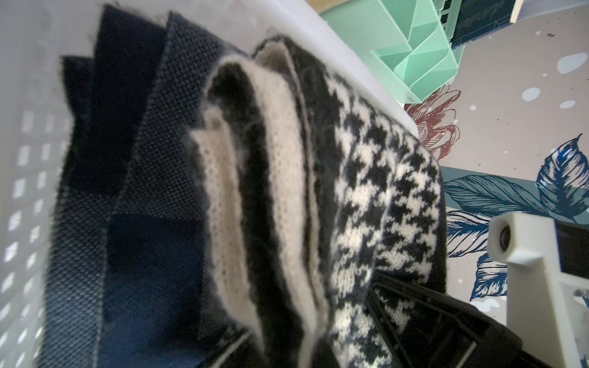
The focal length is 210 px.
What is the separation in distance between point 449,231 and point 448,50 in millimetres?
351

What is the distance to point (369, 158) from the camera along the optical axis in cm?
10.6

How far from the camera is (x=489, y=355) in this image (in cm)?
10.5

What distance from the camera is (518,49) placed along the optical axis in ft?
1.333

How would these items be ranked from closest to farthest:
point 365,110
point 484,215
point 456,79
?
point 365,110 < point 484,215 < point 456,79

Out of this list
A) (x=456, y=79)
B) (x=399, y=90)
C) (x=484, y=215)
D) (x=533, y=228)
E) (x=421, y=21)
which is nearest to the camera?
(x=533, y=228)

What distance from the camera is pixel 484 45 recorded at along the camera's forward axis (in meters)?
0.443

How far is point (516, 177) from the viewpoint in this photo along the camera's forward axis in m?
0.400

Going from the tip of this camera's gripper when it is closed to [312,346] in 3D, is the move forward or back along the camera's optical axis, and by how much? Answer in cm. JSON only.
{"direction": "back", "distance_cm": 3.5}

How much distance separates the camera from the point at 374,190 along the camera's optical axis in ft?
0.359

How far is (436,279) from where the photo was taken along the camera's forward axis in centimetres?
14.2

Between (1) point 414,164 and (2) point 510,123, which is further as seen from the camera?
(2) point 510,123

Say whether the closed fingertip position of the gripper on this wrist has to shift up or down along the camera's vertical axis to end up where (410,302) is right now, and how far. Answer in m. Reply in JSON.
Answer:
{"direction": "down", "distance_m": 0.024}

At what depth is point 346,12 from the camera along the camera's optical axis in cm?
19.3

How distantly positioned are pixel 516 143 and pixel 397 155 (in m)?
0.467

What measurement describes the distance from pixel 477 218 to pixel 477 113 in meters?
0.213

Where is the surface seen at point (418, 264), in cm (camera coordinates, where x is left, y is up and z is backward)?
(-8.7, -5.4, -14.1)

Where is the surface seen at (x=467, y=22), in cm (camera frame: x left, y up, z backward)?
(-27.3, 22.8, -31.8)

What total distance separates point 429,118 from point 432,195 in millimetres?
466

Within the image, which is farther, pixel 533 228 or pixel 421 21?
pixel 421 21

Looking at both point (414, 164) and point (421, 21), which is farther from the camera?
point (421, 21)

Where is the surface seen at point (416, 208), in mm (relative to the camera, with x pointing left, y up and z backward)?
(-86, -19, -142)

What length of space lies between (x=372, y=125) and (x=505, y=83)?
1.749 ft

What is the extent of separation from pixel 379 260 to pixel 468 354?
0.058m

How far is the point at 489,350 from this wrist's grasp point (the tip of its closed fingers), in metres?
0.107

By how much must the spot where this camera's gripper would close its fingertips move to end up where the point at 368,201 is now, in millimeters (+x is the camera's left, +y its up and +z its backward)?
(-39, 41, -9)

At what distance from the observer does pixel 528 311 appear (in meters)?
0.118
